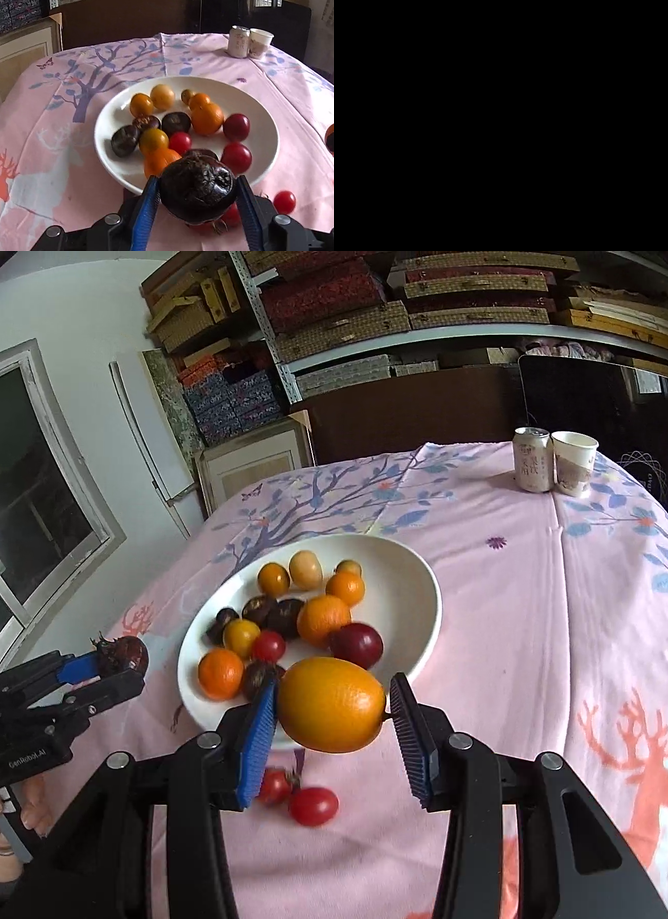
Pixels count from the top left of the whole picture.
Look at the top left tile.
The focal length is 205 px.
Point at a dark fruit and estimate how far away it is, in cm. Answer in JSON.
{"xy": [197, 189], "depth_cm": 9.9}
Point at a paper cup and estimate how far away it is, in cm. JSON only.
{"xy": [260, 43], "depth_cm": 55.2}
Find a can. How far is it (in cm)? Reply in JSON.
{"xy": [239, 41], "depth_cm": 54.7}
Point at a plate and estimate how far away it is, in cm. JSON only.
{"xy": [266, 114], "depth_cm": 30.6}
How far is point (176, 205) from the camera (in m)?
0.100
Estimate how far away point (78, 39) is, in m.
0.984
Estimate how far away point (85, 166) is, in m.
0.242
